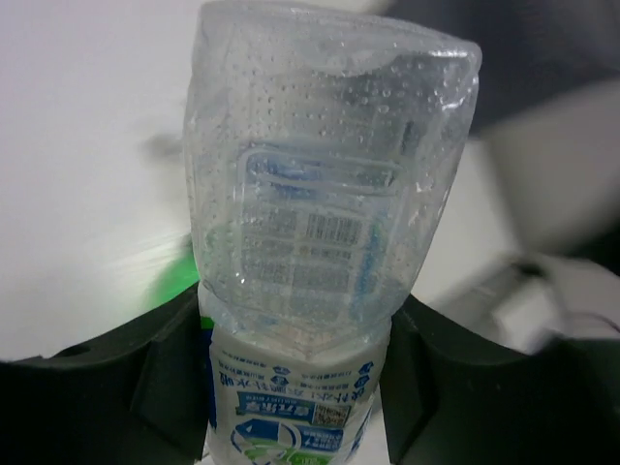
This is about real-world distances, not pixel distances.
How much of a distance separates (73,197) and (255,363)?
31.0cm

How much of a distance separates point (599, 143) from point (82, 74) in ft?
2.514

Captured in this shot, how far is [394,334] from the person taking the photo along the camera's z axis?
0.098 meters

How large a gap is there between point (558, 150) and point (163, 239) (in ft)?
2.311

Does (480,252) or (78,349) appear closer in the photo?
(78,349)

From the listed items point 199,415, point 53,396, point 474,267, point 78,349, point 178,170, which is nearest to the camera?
point 53,396

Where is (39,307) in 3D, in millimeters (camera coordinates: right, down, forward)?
(-218, 56, 298)

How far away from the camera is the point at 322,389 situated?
89 mm

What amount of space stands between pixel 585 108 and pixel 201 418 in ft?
2.591

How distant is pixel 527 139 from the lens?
0.733m

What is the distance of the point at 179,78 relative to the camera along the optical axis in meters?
0.391

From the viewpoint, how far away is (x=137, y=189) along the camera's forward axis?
35.2 cm

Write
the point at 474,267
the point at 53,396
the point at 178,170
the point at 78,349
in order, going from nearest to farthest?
the point at 53,396
the point at 78,349
the point at 178,170
the point at 474,267

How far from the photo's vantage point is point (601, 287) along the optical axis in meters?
0.694

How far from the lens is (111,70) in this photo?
35.5cm

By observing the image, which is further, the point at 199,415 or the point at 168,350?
the point at 199,415

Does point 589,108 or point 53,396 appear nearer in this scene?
point 53,396

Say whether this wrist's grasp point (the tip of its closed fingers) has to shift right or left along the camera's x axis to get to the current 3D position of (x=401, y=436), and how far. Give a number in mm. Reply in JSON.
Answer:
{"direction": "right", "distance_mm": 28}

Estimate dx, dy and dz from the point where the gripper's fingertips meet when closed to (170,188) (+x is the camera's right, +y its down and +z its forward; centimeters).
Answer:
(-13.3, -6.5, 22.0)

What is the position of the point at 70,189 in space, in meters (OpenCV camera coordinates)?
(-0.208, -0.042, 0.322)

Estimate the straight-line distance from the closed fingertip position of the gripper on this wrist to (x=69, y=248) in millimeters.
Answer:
259

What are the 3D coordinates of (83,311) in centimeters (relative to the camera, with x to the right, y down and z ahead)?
(-19.2, 6.2, 31.5)

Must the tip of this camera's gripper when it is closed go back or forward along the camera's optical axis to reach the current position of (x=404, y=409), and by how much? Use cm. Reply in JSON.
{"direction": "back", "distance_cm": 5.9}

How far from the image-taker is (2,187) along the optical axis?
0.973ft

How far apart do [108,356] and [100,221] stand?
0.304 metres

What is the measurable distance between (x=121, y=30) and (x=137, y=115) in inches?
3.41

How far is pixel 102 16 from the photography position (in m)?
0.357
